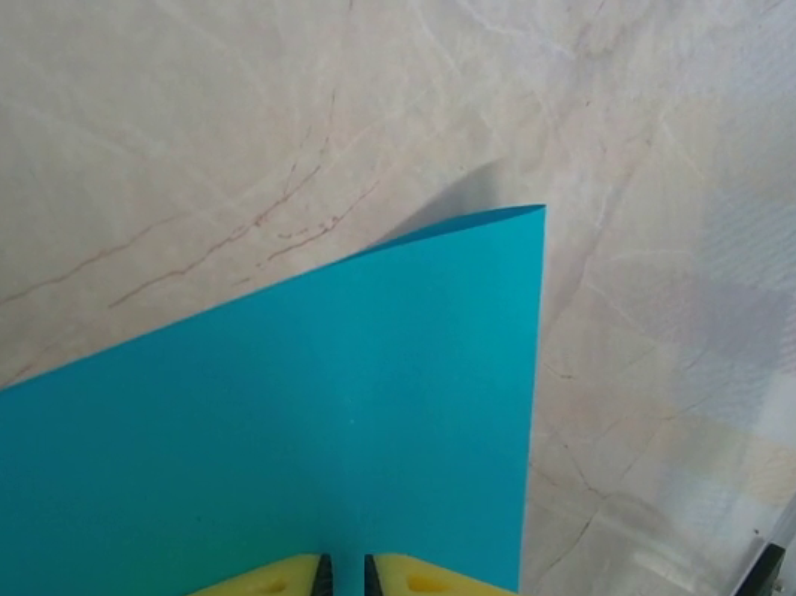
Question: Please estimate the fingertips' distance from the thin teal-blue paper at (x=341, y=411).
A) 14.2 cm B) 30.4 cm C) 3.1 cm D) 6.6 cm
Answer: C

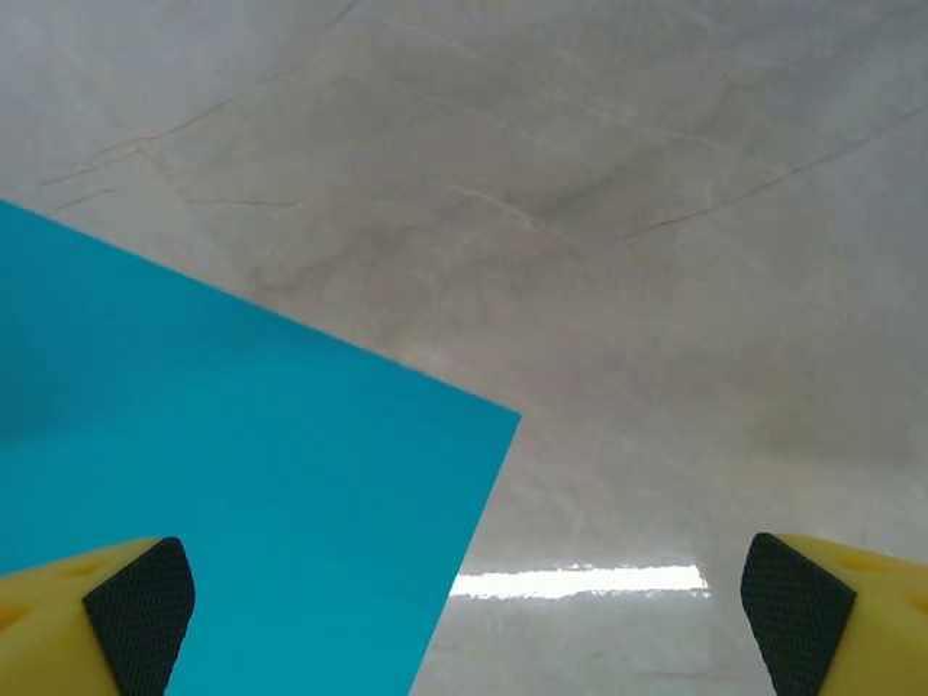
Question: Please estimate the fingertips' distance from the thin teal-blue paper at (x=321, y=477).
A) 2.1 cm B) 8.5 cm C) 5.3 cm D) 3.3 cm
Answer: C

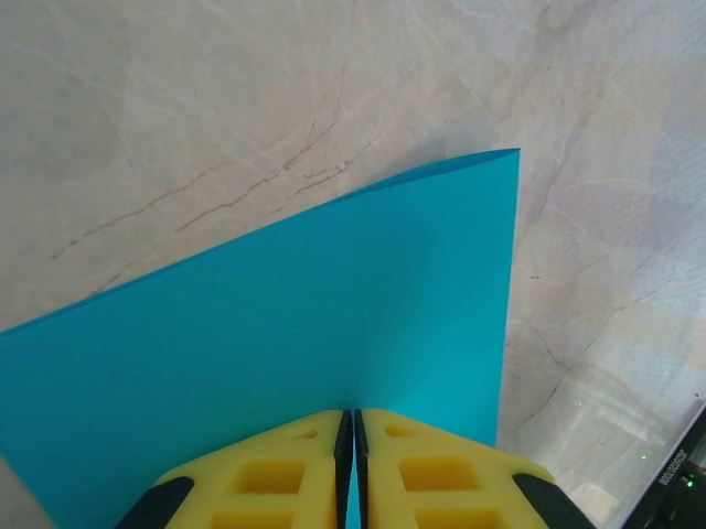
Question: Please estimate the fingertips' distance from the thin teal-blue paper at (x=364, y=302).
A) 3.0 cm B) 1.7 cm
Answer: A

